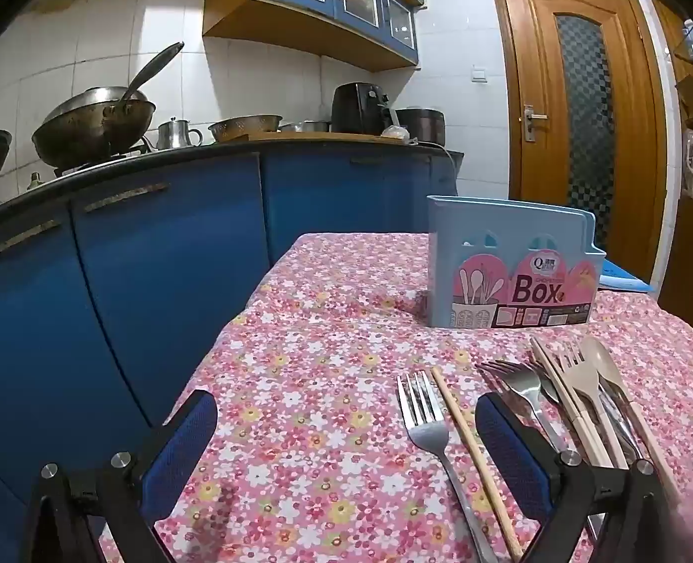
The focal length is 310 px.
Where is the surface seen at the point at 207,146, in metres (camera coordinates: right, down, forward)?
(-0.241, -0.239, 0.460)

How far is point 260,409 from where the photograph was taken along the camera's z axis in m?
0.178

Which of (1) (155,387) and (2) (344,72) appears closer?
(1) (155,387)

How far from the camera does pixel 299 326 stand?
272mm

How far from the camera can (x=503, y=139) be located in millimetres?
1301

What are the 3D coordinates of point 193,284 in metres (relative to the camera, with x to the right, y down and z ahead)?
(-0.283, 0.001, 0.516)

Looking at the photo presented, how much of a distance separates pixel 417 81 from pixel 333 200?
4.006ft

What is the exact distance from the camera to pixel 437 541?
0.300ft

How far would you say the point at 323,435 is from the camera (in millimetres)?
158

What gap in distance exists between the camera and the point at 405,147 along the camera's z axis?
0.996 m

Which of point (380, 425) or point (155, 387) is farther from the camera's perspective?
point (155, 387)

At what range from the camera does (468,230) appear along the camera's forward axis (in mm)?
235

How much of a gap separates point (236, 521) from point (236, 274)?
21.06 inches

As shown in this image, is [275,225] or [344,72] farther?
[344,72]

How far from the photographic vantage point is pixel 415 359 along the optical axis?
0.222 meters

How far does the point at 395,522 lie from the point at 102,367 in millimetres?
515

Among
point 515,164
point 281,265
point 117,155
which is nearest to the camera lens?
point 281,265

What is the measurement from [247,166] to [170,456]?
584 mm

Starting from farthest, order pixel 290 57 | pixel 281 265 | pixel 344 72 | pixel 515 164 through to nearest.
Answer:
pixel 344 72
pixel 515 164
pixel 290 57
pixel 281 265

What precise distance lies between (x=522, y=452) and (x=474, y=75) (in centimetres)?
175.8

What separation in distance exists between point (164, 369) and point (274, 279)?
331mm

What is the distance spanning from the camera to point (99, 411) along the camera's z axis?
37.3 cm

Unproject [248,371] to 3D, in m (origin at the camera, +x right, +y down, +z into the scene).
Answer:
(-0.074, 0.067, 0.214)
